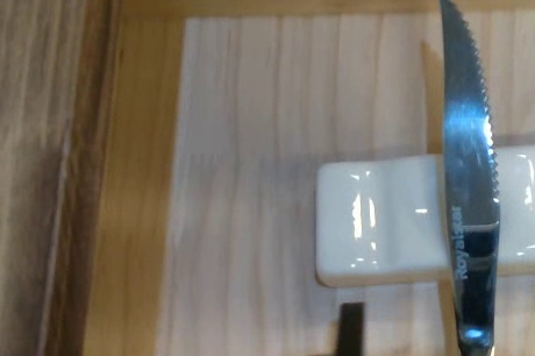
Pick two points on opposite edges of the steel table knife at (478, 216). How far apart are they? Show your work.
True size ≈ 1.7 cm
Endpoints: (446, 219), (499, 215)
Size in pixels = √((499 − 446)² + (219 − 215)²) = 53 px
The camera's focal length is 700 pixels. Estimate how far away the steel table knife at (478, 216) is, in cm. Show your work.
Depth = focal length × true size ÷ size in pixels = 700 × 1.7 ÷ 53 = 22.5 cm
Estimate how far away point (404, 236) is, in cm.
24.1
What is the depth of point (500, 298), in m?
0.253
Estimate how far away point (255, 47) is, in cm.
28.4
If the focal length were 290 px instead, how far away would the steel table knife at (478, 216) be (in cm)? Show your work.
Depth = focal length × true size ÷ size in pixels = 290 × 1.7 ÷ 53 = 9.3 cm
